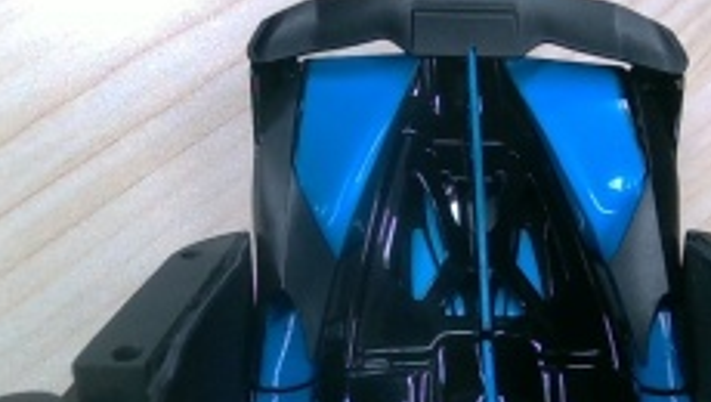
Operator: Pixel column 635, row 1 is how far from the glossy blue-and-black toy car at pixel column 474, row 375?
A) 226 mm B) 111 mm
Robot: B) 111 mm
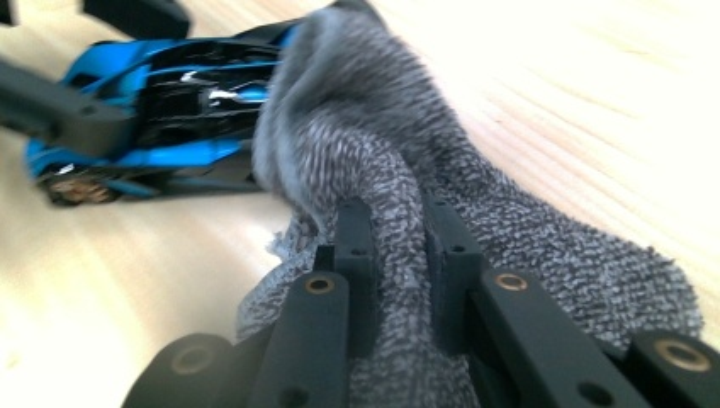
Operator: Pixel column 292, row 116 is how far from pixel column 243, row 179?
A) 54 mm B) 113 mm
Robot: A) 54 mm
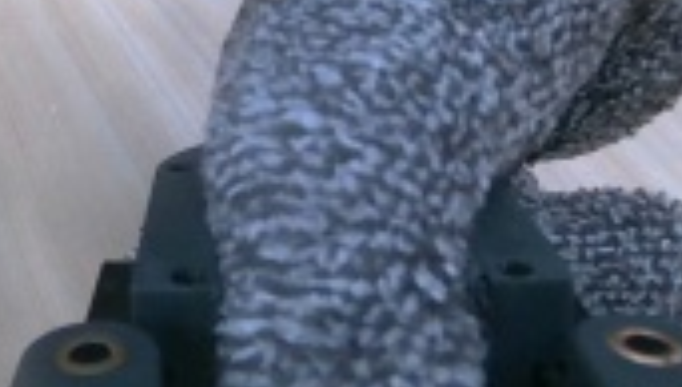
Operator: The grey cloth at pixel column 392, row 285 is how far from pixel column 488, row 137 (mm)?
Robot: 19 mm.
